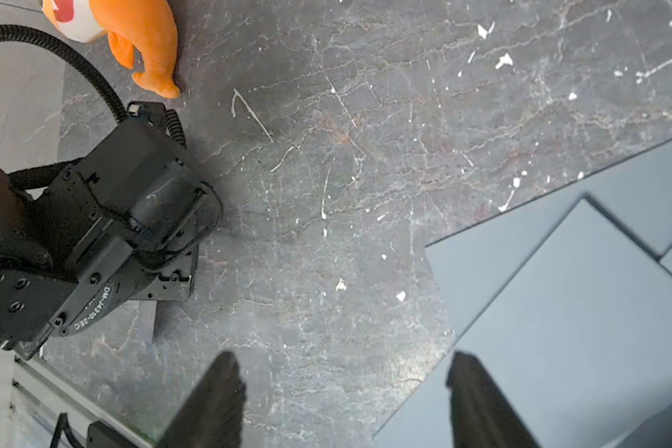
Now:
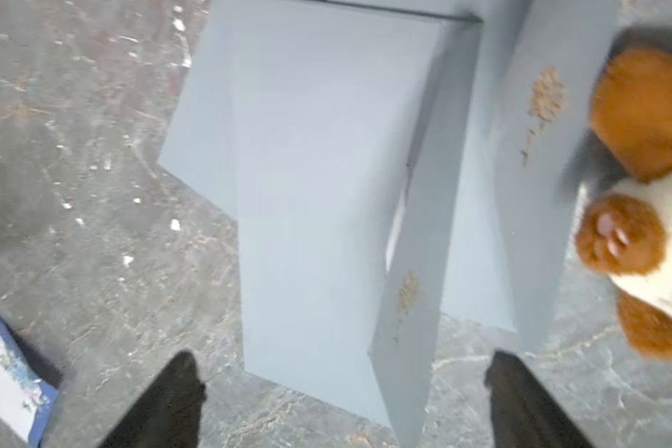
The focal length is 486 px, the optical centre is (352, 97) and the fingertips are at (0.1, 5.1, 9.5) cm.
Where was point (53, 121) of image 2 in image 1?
[361, 160]
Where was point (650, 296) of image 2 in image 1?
out of view
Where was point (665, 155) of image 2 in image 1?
out of view
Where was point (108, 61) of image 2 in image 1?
[438, 160]
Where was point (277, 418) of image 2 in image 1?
out of view
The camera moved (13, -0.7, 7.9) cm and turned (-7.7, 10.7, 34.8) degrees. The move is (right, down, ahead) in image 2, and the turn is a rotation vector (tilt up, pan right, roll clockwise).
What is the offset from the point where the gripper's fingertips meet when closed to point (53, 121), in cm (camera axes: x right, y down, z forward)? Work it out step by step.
Same point in image 1: (361, 160)
Lens distortion: small
With the camera's turn undone = (361, 160) rotated by (7.7, -10.7, -34.8) degrees = (290, 109)
Disparity in x = 290 - 53 = 237 px
Pixels from centre = 290 - 352 = -62 px
Depth = (focal length * move right - pixels from centre * move ahead) / disparity = (486 * 13 - (-62) * 7.9) / 237 = (6318 - (-489.8)) / 237 = 6807.8 / 237 = 28.7 cm
Right of the camera = (x - centre x) * depth / focal length = (53 - 352) * 28.7 / 486 = -17.7 cm
Down from the camera = (y - centre y) * depth / focal length = (121 - 97) * 28.7 / 486 = 1.4 cm
Offset = (right, down, depth) - fingertips = (-17.7, 1.4, 28.7) - (0.1, 5.1, 9.5) = (-17.8, -3.7, 19.2) cm
Is that point where the fingertips would close? no
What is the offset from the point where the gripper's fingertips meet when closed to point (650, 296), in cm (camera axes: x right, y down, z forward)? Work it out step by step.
Same point in image 1: out of view, so can't triangulate
Depth by eye ≈ 17.5 cm
Right of the camera ≈ 10.8 cm
Down from the camera ≈ 6.7 cm
Offset = (right, down, depth) - fingertips = (10.8, 6.7, 17.5) - (0.1, 5.1, 9.5) = (10.7, 1.6, 8.0) cm
Is that point where the fingertips would close? no
